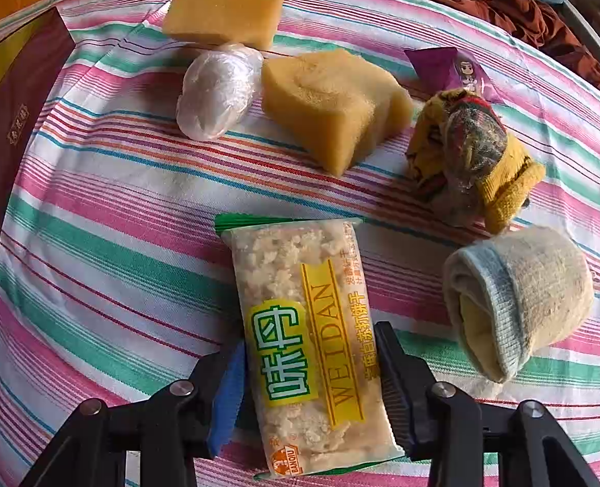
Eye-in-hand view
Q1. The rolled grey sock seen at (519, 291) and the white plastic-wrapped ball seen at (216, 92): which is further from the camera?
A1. That's the white plastic-wrapped ball.

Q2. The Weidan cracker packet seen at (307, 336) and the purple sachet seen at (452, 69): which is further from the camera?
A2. That's the purple sachet.

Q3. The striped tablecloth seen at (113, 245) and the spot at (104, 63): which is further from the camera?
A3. That's the spot at (104, 63).

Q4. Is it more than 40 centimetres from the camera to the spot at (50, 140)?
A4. No

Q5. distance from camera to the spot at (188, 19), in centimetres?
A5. Close to 13.8 centimetres.

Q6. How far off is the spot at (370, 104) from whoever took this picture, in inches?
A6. The spot at (370, 104) sits about 4.9 inches away.

